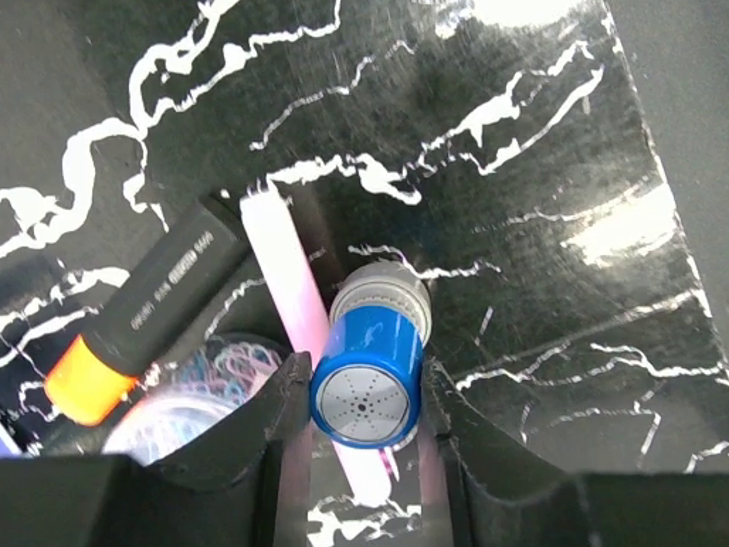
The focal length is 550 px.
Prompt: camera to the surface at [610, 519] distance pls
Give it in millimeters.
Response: roughly 32 mm

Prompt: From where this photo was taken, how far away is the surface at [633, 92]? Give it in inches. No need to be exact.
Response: roughly 6 in

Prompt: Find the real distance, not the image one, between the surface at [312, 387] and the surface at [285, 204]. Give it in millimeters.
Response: roughly 66 mm

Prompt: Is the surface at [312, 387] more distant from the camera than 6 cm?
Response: yes

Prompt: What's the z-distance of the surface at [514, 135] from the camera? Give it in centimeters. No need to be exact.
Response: roughly 17 cm

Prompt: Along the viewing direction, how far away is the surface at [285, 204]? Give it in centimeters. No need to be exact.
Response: roughly 17 cm

